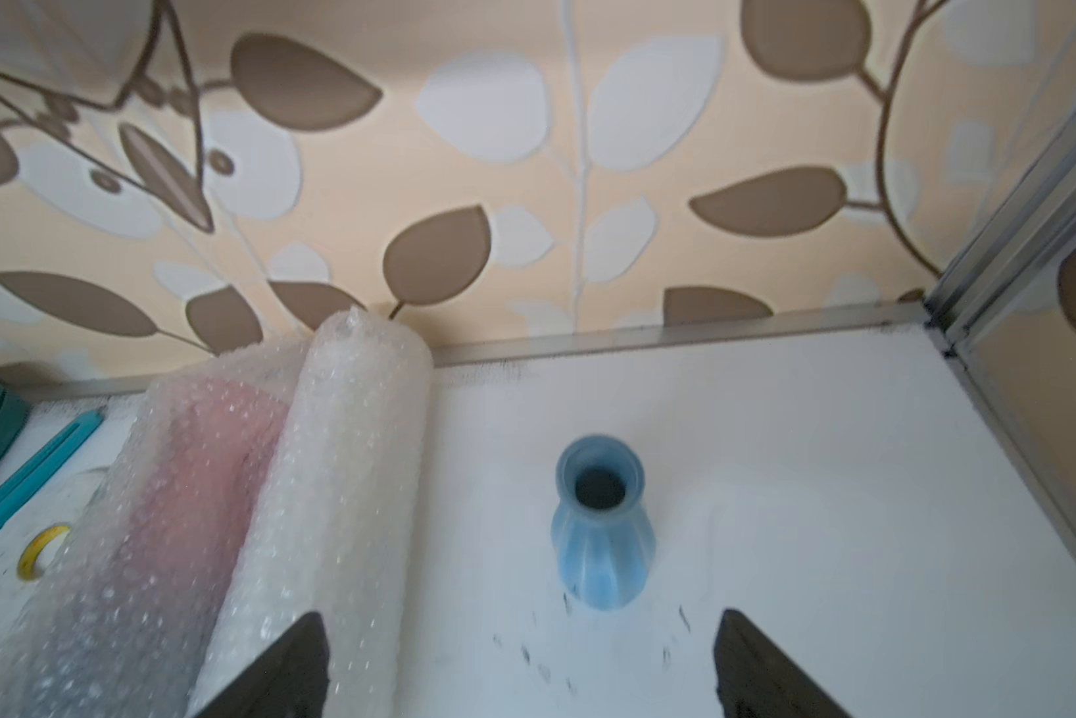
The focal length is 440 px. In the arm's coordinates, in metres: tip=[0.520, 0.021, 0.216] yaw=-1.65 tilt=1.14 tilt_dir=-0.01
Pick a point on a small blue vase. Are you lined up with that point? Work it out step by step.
Small blue vase: at (602, 530)
Where the gripper would land if lowered vertically: (563, 716)
Offset right in the picture: about 0.027 m
Offset up in the picture: about 0.058 m
Picture right, in the arm's axes = (cos(yaw), sin(yaw)) = (cos(-1.65), sin(-1.65)) = (-0.079, -0.997)
Picture up, in the arm's axes = (-sin(yaw), cos(yaw)) = (0.997, -0.079)
Move = offset right * picture right + offset up * picture up = 0.027 * (-0.079, -0.997) + 0.058 * (0.997, -0.079) = (0.056, -0.032) m
Goal = tip + move = (0.520, 0.021) + (0.056, -0.032) = (0.576, -0.011) m
Distance to move = sqrt(0.056^2 + (-0.032)^2) = 0.064 m
Lined up (within 0.02 m)? 0.064 >= 0.02, so no
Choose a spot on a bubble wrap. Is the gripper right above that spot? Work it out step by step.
Bubble wrap: at (330, 530)
Where the gripper would land if lowered vertically: (563, 716)
Offset right in the picture: about -0.118 m
Offset up in the picture: about 0.074 m
Picture right, in the arm's axes = (cos(yaw), sin(yaw)) = (cos(-1.65), sin(-1.65)) = (-0.079, -0.997)
Picture up, in the arm's axes = (-sin(yaw), cos(yaw)) = (0.997, -0.079)
Move = offset right * picture right + offset up * picture up = -0.118 * (-0.079, -0.997) + 0.074 * (0.997, -0.079) = (0.083, 0.112) m
Goal = tip + move = (0.520, 0.021) + (0.083, 0.112) = (0.603, 0.133) m
Distance to move = sqrt(0.083^2 + 0.112^2) = 0.139 m
Lined up (within 0.02 m)? 0.139 >= 0.02, so no
